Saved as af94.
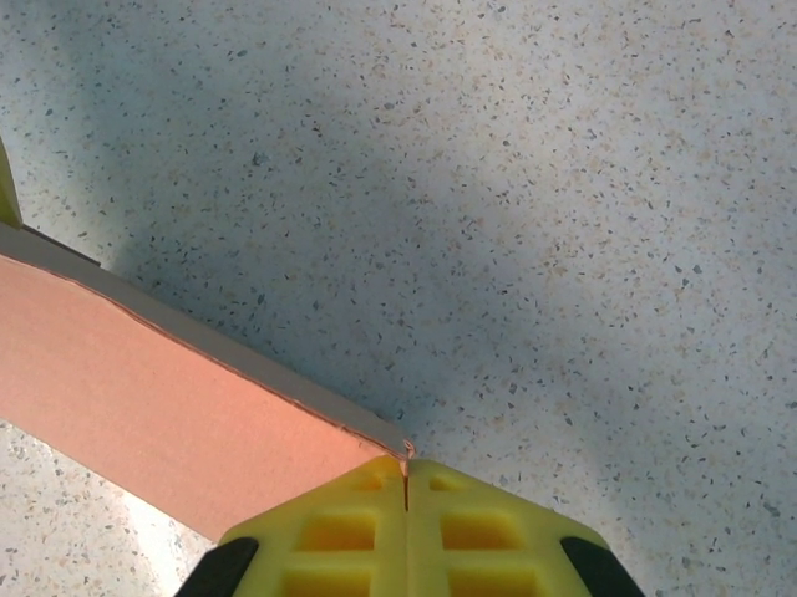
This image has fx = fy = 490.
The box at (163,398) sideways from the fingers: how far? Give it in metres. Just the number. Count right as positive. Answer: -0.058
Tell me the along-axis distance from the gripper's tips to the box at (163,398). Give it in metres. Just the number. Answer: 0.026
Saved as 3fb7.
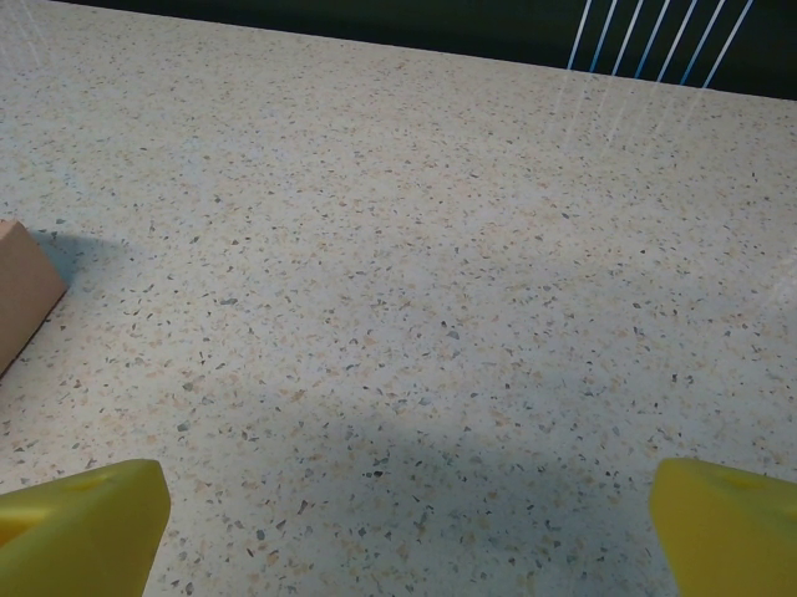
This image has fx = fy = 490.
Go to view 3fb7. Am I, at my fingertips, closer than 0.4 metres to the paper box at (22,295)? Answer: yes
